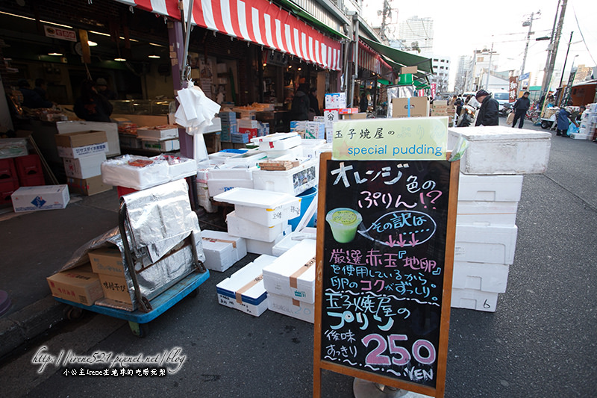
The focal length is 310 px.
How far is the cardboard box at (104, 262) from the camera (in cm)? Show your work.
Endpoints: (90, 262), (122, 262)
Actual span: about 28.8 cm
Span in the image = 122 - 90 = 32 px
Distance from the camera = focal length * actual span / span in the image = 310 * 28.8 / 32 = 279.0 cm
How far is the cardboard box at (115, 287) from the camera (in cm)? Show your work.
Endpoints: (98, 274), (132, 303)
Actual span: about 39.6 cm
Span in the image = sqrt((132 - 98)^2 + (303 - 274)^2) = 45 px
Distance from the camera = focal length * actual span / span in the image = 310 * 39.6 / 45 = 272.8 cm
